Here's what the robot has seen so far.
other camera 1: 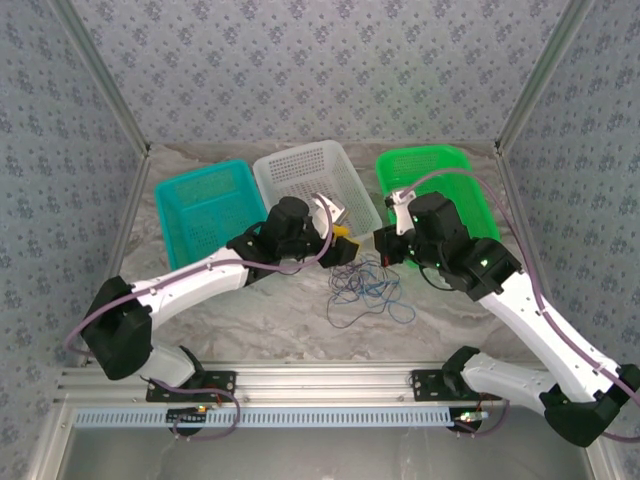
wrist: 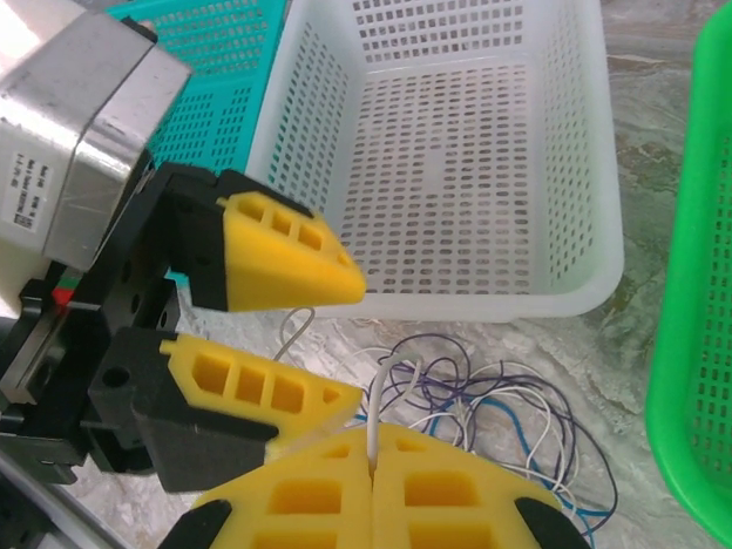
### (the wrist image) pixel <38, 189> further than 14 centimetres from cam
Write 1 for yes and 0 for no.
0

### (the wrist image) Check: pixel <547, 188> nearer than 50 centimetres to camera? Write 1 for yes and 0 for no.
1

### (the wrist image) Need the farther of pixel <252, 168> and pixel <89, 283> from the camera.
pixel <252, 168>

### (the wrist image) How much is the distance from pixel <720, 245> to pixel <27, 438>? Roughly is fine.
43 centimetres

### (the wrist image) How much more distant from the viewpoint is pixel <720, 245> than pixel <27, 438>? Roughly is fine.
22 centimetres

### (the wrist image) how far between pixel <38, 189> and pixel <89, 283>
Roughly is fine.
4 centimetres

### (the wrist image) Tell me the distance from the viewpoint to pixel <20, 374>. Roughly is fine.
12 centimetres

